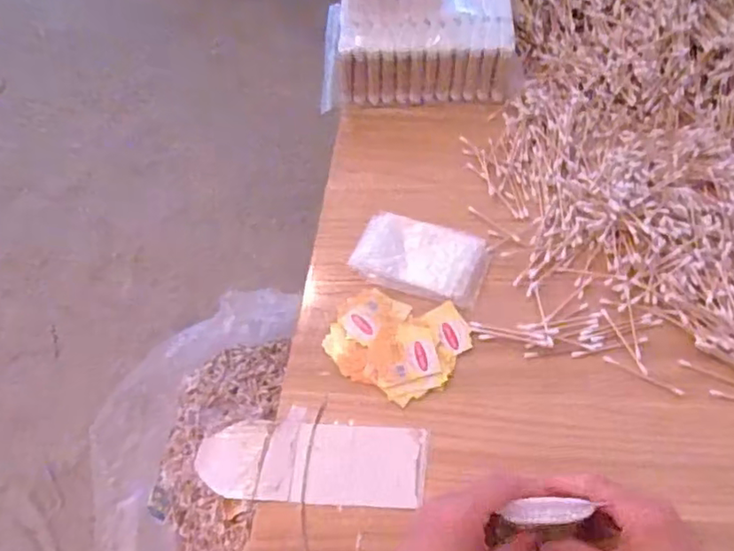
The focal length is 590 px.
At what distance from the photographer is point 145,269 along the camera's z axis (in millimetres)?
1390

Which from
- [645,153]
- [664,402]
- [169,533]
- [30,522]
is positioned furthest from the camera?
[30,522]

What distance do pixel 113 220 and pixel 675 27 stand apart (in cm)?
126.4

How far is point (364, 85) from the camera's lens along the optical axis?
69.2cm

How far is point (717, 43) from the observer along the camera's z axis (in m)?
0.588

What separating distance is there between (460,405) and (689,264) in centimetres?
24.4

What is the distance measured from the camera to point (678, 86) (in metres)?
0.604

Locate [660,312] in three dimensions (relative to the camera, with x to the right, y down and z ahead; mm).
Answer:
(262, 33, 495)

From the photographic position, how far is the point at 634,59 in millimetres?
610

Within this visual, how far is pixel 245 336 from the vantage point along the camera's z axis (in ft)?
2.757

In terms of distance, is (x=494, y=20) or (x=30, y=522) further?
(x=30, y=522)

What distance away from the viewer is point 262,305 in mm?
894

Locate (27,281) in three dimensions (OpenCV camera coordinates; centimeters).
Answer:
(-72.2, 1.4, 139.9)

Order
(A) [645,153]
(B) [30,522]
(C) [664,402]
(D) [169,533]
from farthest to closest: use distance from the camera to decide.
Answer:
(B) [30,522] → (D) [169,533] → (A) [645,153] → (C) [664,402]

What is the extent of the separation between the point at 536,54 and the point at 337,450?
20.00 inches

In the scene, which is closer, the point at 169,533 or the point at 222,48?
the point at 169,533

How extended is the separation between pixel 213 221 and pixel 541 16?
935 millimetres

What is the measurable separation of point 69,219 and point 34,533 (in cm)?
68.6

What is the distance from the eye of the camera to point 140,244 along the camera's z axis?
1.422 metres

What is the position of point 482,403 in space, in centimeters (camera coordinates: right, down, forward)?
(10.0, 10.9, 49.4)

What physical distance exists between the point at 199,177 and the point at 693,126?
1184mm

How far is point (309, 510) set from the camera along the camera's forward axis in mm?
465

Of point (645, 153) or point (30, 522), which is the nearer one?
point (645, 153)
